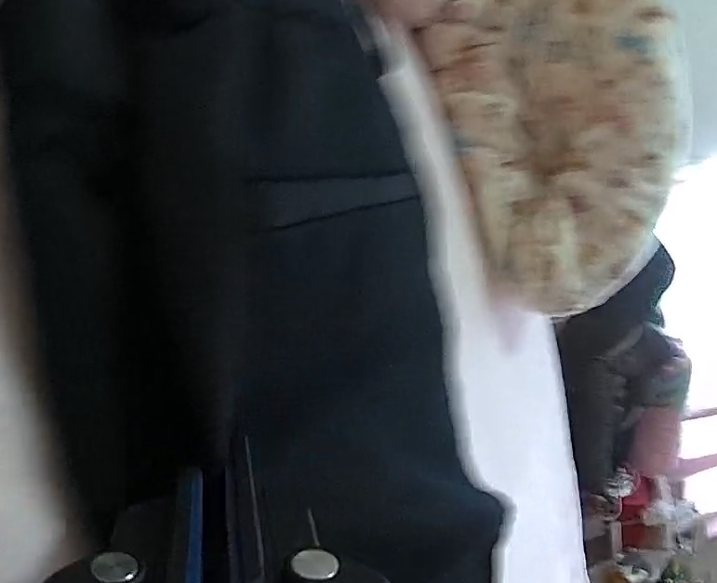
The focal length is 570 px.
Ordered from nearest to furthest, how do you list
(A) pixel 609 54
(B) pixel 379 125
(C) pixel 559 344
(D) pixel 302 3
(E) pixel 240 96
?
(E) pixel 240 96 → (D) pixel 302 3 → (B) pixel 379 125 → (A) pixel 609 54 → (C) pixel 559 344

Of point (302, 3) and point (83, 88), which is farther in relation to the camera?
point (302, 3)

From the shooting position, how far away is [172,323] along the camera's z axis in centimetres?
10.6

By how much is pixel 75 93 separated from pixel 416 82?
0.51 m

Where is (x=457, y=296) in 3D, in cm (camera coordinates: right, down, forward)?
(8.3, 0.3, 47.4)

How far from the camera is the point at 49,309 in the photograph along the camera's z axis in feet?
0.32

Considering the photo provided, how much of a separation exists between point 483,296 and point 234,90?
494 millimetres

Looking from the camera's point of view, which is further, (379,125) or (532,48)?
(532,48)

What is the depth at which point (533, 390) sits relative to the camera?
81.6cm

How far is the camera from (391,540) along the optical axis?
6.61 inches

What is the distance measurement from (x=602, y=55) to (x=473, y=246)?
0.28 metres

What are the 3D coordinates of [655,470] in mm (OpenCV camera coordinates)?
(1065, 583, 1726)

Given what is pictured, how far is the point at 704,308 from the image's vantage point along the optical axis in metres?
2.13

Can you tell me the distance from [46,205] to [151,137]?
0.089 ft

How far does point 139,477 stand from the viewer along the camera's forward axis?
10.1 centimetres

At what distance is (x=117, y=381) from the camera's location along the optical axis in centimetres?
10.1

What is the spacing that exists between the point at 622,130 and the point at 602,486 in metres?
1.46

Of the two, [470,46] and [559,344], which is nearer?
[470,46]

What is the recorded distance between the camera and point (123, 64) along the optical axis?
0.11m

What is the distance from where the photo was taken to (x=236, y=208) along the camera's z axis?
0.12 meters

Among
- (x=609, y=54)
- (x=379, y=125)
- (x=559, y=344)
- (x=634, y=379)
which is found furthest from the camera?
(x=559, y=344)

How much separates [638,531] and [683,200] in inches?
52.70

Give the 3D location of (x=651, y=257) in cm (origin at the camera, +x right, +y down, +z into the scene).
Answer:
(94.0, -11.3, 163.9)
